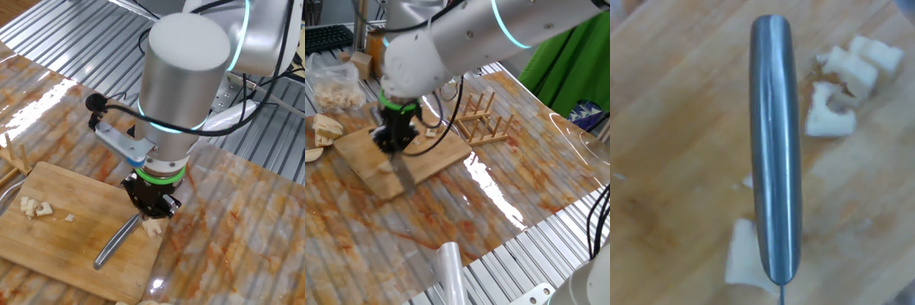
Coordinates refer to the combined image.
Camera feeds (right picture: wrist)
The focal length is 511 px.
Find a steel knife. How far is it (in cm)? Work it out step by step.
Position in the image: (776, 146)
Opposite edges: (752, 170), (800, 169)
Span in pixels = sqrt((800 - 752)^2 + (170 - 169)^2) = 48 px
Physical span ≈ 1.5 cm
Distance from the camera = focal length * physical span / span in pixels = 511 * 1.5 / 48 = 16.0 cm
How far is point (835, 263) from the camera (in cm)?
32.2
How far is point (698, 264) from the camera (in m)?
0.316
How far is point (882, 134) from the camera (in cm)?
31.6
